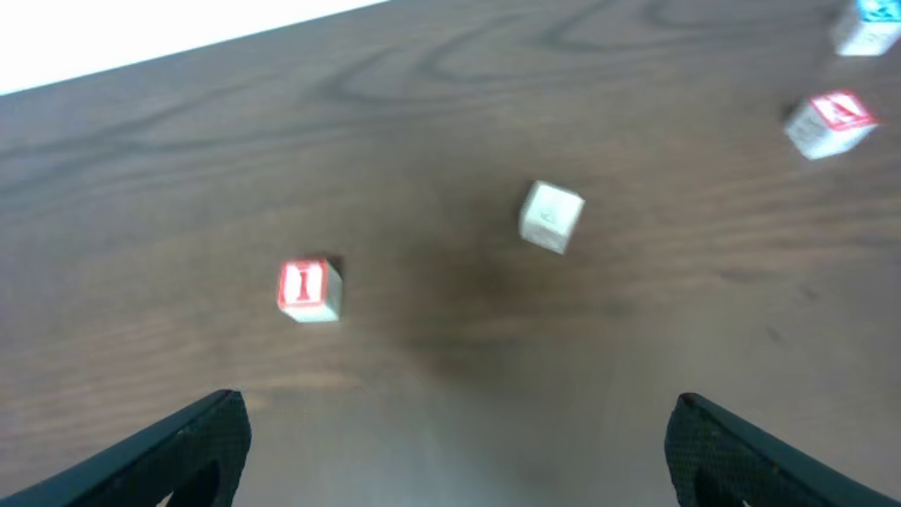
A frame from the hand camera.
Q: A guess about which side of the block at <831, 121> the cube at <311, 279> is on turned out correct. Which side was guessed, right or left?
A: Left.
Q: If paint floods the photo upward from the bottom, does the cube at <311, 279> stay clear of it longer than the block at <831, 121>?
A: No.
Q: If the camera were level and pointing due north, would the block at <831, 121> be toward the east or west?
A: East.
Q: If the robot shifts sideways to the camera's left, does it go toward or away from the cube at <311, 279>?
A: Toward.
